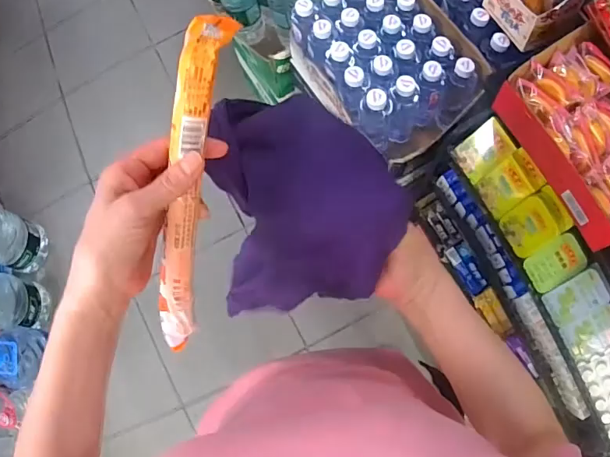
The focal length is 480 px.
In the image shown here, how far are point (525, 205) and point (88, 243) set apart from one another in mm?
573

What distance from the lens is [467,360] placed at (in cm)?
37.1

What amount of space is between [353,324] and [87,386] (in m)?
1.105

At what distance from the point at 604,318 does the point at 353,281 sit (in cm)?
44.1

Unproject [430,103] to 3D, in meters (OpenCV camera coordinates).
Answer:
(0.221, -0.215, 0.791)

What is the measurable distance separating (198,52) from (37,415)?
277 mm

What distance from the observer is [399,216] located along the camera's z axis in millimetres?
312

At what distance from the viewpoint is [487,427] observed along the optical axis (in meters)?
0.372

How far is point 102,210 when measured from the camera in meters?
0.280

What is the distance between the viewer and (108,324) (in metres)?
0.298

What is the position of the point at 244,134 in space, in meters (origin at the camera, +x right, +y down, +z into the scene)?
(-0.047, -0.073, 0.361)

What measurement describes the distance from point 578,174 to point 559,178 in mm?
34

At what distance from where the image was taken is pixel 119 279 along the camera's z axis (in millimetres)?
289

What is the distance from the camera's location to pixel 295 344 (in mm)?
1304

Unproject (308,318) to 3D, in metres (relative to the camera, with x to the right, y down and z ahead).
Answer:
(0.012, 0.255, 1.340)

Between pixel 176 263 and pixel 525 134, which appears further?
pixel 525 134

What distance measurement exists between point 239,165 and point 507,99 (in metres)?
0.355

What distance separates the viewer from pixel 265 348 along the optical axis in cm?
131.1

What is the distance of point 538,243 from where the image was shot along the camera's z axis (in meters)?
0.633
